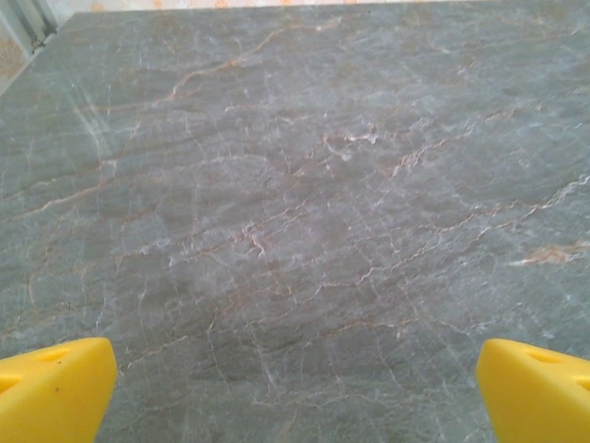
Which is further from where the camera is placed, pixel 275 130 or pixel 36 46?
pixel 36 46

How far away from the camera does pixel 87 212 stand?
217 mm

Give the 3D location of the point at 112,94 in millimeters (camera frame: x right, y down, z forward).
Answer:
(-146, -104, 294)

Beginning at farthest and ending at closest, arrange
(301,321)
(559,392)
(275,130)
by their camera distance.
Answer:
(275,130) → (301,321) → (559,392)

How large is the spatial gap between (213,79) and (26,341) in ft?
0.74

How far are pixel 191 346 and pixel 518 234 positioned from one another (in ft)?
0.58

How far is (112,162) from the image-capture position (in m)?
0.24

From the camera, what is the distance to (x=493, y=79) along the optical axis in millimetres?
283

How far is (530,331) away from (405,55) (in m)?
0.24

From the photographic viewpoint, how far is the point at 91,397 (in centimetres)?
8.7

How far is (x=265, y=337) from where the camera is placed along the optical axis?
0.545 ft

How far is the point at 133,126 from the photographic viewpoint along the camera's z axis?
26.6 cm

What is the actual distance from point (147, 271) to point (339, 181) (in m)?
0.12

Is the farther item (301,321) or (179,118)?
(179,118)

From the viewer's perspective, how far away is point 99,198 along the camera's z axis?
22.3cm

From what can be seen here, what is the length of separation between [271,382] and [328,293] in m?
0.05

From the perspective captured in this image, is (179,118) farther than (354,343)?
Yes

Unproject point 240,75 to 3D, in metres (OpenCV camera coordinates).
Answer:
(-0.042, -0.123, 0.302)

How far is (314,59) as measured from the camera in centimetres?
31.3

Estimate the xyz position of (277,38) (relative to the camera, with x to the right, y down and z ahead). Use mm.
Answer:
(-13, -173, 339)

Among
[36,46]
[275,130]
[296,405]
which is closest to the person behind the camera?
[296,405]

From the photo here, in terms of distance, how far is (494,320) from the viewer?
0.17m

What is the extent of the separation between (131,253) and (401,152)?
6.92 inches
